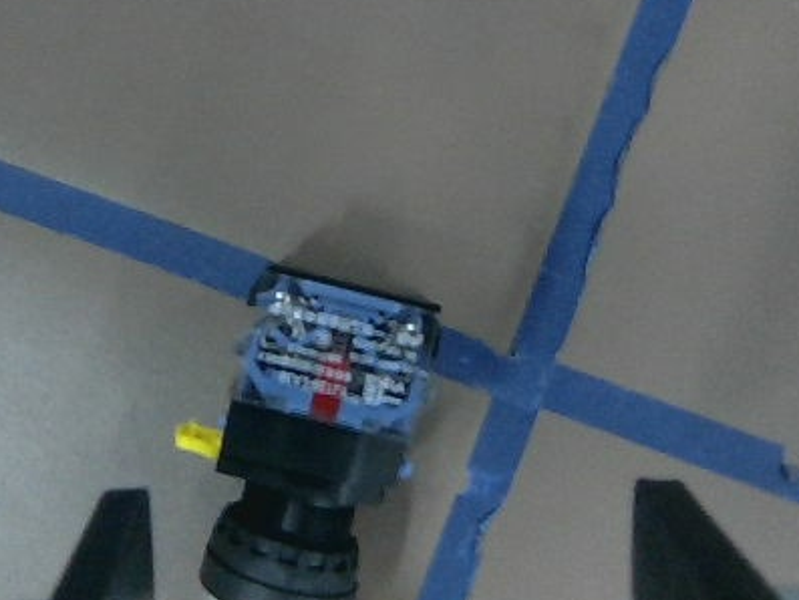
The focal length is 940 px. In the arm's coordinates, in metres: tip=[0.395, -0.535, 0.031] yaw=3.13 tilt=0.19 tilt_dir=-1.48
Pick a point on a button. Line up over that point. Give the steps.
Button: at (331, 381)
Spot straight below the gripper: (386, 510)
Gap right in the picture ≈ -0.009 m
Gap up in the picture ≈ 0.023 m
Picture right, in the arm's axes = (cos(yaw), sin(yaw)) = (cos(3.13), sin(3.13)) = (-1.000, 0.012)
Picture up, in the arm's axes = (-sin(yaw), cos(yaw)) = (-0.012, -1.000)
Move = gap right · picture right + gap up · picture up = -0.009 · (-1.000, 0.012) + 0.023 · (-0.012, -1.000) = (0.009, -0.023) m
Goal = tip + move = (0.395, -0.535) + (0.009, -0.023) = (0.404, -0.558) m
Distance to move = √(0.009² + (-0.023)²) = 0.025 m
Already lined up (within 0.02 m)? 0.025 ≥ 0.02, so no
